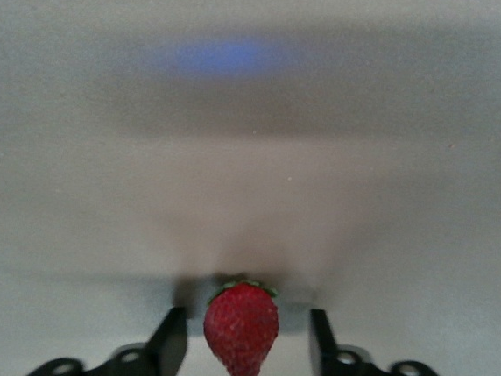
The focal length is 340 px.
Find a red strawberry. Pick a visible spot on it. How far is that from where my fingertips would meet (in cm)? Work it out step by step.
Where the fingertips would meet: at (250, 325), depth ≈ 16.4 cm
Red strawberry: at (242, 315), depth ≈ 12.7 cm
Ahead = object depth - fingertip depth = 12.7 - 16.4 = -3.7 cm
Right of the fingertips ≈ -0.1 cm
Down from the fingertips ≈ -1.7 cm
Total distance = √(ahead² + right² + down²) = √((-3.7)² + (-0.1)² + (-1.7)²) = 4.1 cm
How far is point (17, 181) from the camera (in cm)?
11.7
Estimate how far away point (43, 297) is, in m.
0.143
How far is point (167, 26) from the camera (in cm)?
9.6
